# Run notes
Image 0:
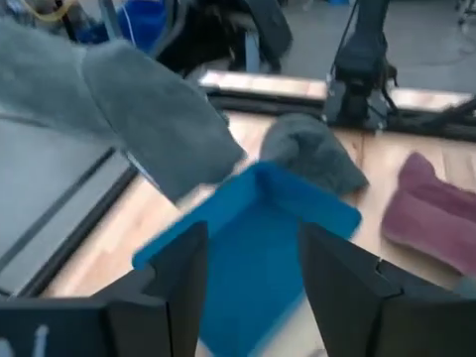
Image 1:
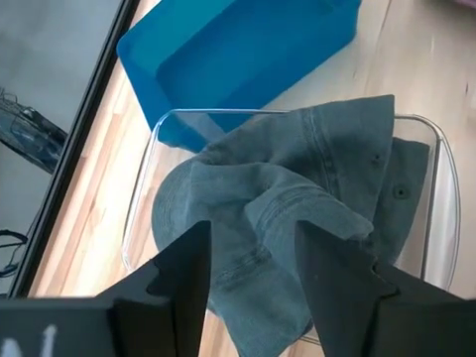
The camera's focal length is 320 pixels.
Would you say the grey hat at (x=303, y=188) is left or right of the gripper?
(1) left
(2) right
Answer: 2
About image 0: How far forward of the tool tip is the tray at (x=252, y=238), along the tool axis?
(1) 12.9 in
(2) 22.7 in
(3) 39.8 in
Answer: 1
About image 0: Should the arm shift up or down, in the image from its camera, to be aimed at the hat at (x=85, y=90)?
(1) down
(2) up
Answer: 2
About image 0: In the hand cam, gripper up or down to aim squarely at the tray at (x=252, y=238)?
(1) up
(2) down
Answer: 2
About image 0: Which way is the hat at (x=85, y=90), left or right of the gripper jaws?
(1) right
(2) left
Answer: 2
